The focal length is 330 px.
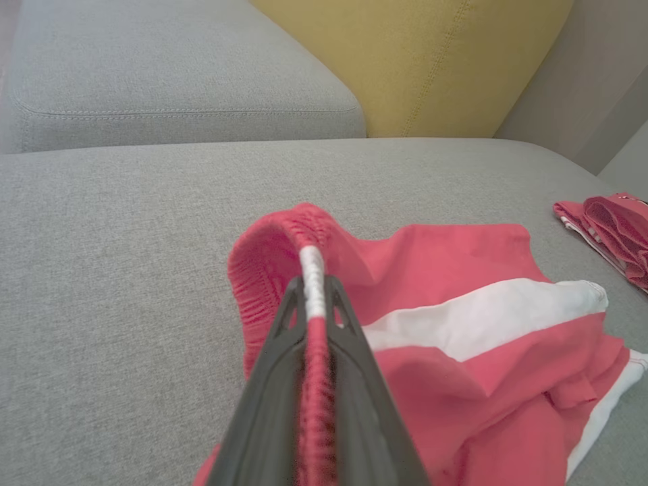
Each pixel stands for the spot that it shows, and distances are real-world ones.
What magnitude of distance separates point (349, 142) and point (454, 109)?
32.3cm

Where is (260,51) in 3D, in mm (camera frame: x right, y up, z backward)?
(-113, 343, -596)

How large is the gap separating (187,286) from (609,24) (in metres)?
0.83

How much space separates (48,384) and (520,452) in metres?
0.24

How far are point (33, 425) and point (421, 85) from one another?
2.151 ft

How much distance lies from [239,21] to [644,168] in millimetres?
978

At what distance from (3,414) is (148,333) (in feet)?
0.23

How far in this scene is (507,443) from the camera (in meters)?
0.17

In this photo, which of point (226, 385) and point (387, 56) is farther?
point (387, 56)

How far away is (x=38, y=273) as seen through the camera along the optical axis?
18.4cm

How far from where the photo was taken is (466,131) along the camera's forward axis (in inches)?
27.75

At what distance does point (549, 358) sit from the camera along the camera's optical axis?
0.623 feet

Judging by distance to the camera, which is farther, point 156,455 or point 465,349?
point 465,349

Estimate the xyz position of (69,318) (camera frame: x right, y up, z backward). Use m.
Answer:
(-0.139, -0.041, -0.170)

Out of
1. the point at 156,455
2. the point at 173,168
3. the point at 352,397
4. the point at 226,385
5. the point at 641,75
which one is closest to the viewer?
the point at 352,397

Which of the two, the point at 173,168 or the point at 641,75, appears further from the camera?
the point at 641,75

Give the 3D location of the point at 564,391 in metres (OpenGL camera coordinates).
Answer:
(0.143, -0.088, -0.191)

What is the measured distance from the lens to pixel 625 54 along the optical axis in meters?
0.58

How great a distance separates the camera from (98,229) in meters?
0.22

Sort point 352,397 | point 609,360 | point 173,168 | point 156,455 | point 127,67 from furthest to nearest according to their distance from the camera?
point 127,67 → point 173,168 → point 609,360 → point 156,455 → point 352,397

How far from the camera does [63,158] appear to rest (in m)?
0.28

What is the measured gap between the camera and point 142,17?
57.8 cm

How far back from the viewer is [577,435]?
0.630ft
